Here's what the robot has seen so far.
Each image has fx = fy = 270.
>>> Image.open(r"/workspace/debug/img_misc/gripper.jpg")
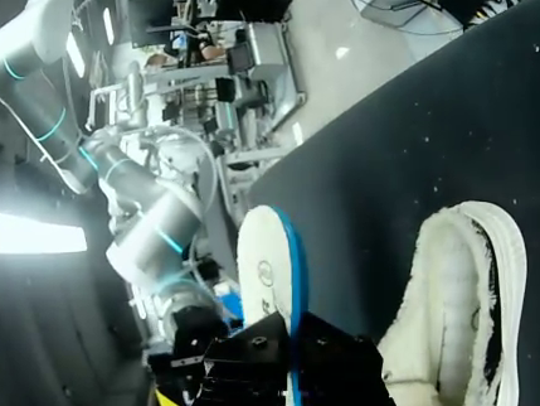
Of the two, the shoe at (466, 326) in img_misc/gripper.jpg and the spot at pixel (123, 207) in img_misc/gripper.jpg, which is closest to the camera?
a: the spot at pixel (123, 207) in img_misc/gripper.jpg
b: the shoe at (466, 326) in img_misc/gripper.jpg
b
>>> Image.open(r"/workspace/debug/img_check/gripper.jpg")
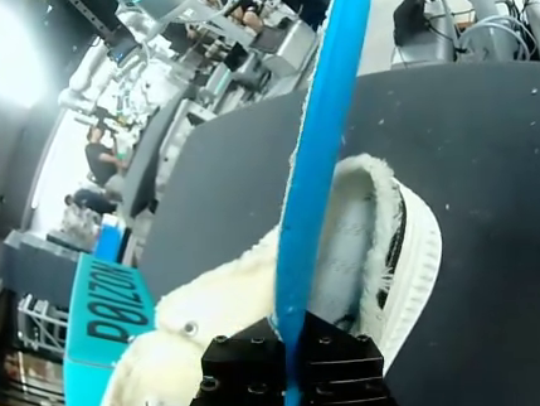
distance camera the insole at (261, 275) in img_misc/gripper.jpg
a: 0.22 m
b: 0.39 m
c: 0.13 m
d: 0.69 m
c
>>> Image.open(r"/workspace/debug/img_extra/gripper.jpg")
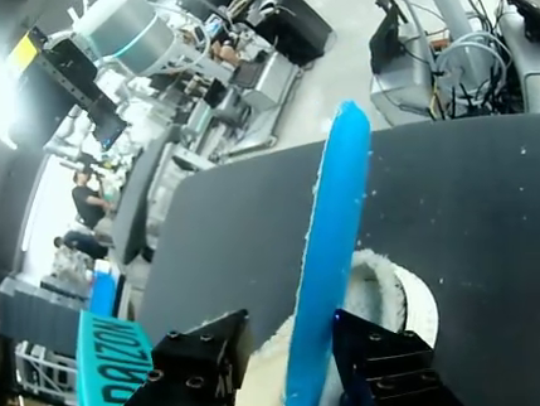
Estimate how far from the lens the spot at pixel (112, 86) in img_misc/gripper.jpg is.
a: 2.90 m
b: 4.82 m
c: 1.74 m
c
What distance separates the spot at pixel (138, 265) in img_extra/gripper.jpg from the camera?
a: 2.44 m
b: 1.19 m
b
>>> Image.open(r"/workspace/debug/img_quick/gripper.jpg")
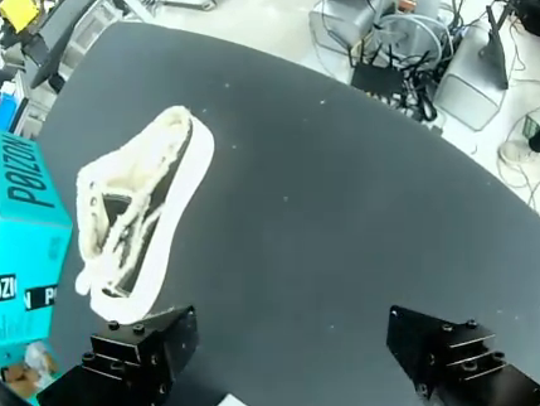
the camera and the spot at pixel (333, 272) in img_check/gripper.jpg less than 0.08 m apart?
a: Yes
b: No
b
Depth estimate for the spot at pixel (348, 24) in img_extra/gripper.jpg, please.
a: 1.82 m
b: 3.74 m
a
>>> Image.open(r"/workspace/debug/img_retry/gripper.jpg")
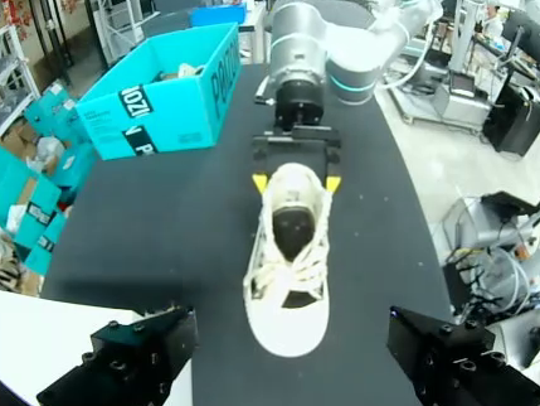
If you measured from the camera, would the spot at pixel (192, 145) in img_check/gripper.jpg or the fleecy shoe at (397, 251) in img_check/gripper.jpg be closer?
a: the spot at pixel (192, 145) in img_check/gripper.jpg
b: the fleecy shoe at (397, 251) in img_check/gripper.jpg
b
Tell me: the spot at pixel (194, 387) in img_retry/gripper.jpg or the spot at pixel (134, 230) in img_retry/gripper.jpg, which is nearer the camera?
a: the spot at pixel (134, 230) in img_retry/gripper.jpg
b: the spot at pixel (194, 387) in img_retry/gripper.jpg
b
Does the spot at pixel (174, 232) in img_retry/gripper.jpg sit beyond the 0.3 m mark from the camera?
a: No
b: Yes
b
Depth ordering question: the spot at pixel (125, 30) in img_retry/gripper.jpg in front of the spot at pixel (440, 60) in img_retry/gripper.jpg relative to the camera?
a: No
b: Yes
a
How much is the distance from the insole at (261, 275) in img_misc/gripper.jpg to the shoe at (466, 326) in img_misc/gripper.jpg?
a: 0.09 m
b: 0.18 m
b
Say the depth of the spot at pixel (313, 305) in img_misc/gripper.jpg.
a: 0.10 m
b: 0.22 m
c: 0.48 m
c
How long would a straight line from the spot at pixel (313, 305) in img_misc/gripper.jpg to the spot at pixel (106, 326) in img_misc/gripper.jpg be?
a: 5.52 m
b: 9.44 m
a
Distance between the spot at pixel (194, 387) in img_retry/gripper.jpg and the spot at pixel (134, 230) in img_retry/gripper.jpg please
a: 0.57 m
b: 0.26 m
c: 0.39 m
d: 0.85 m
b
